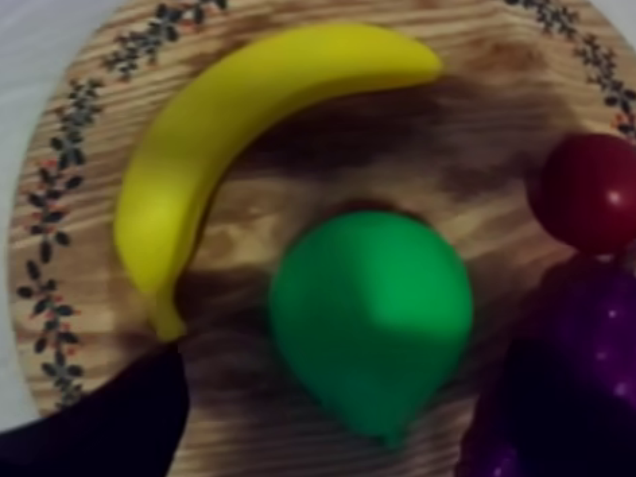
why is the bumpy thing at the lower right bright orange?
it isn't orange, it's purple.
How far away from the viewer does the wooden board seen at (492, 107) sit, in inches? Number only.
8.2
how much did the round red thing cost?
i can't tell its price from a photo.
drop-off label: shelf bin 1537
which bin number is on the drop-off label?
bin 1537
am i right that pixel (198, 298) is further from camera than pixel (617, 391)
yes
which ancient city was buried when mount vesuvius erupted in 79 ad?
pompeii
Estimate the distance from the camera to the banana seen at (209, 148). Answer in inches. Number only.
7.1
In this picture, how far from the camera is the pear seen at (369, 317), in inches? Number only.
6.0
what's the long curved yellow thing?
a banana, probably a toy one
